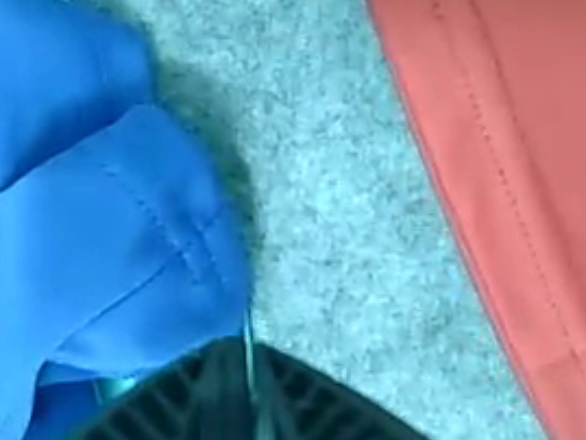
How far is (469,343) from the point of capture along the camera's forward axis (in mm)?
219

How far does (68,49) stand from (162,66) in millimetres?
21

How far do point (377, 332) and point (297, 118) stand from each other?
0.05 meters

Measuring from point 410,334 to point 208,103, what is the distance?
0.07 meters

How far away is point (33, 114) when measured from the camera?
0.18 meters

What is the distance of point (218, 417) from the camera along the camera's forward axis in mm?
125

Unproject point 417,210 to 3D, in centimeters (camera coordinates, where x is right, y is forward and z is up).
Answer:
(2.6, 20.6, 0.2)

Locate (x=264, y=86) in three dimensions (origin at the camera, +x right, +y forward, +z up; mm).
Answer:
(-6, 198, 27)

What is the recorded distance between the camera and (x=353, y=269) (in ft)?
0.69

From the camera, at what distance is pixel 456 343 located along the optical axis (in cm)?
21.9

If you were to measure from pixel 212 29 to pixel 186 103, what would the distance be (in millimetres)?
16

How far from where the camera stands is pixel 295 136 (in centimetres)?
20.2

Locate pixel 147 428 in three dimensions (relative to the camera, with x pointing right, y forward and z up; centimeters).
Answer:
(-1.7, 11.6, -2.4)

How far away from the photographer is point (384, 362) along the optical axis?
22.0 cm

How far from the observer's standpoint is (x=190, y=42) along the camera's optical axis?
0.20 metres

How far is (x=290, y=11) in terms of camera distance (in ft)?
0.63
